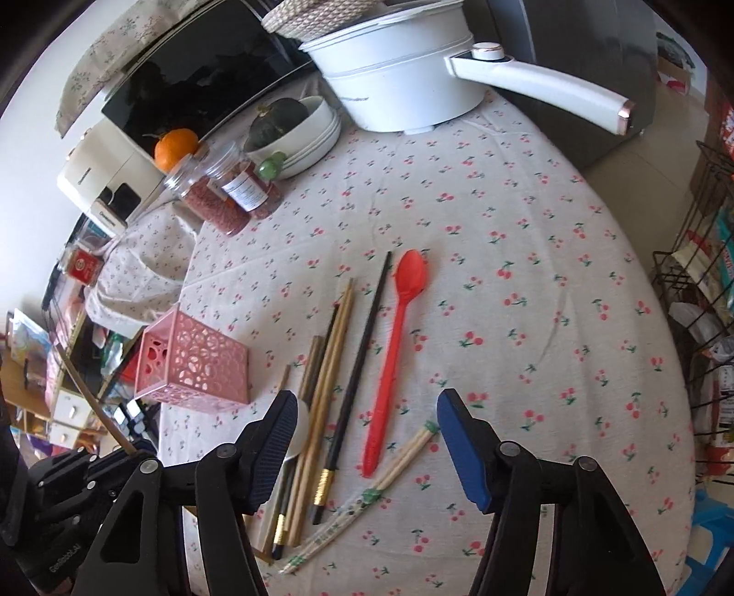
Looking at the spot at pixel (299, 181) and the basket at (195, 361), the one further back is the spot at pixel (299, 181).
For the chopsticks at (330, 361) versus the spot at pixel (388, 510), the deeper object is the chopsticks at (330, 361).
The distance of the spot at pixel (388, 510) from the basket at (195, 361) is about 20 centimetres.
